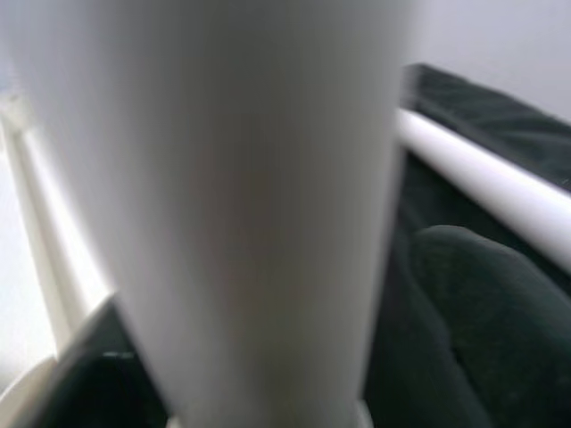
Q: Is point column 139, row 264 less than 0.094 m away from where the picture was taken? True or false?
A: True
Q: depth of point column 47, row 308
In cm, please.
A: 21.9 cm
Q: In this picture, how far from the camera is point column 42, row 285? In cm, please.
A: 23.5 cm
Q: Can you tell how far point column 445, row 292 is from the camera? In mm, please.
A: 70 mm
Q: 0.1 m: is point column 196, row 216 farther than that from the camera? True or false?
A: False
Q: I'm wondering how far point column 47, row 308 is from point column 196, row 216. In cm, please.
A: 22.1 cm
